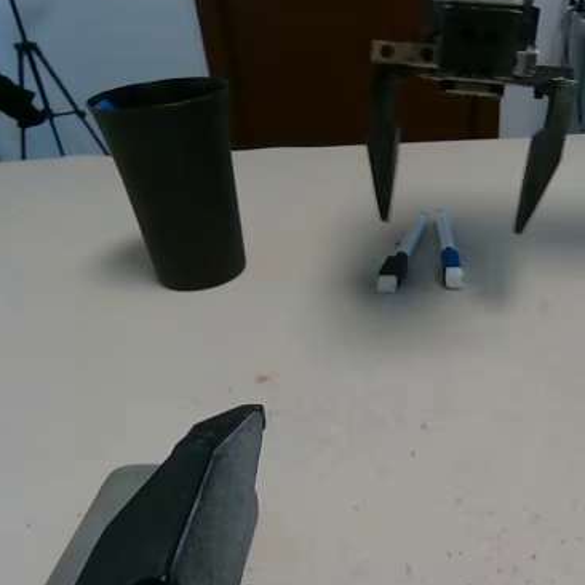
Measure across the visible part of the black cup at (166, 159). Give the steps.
True size ≈ 13.1 cm
Edges: (156, 81), (185, 290)
Apparent size = √((185 - 156)² + (290 - 81)²) = 211 px
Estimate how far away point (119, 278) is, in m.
0.422
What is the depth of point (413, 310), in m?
0.358
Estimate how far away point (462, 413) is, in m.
0.280
